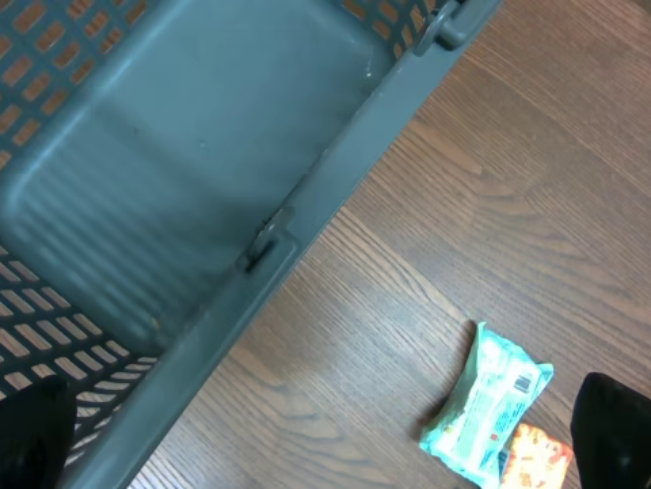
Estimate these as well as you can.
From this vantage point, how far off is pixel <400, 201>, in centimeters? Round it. 43
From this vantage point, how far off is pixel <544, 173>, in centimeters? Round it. 44
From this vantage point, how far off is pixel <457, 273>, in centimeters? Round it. 43
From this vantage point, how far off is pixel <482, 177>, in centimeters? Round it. 44
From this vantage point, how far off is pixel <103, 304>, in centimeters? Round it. 38
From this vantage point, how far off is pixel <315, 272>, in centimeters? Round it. 42
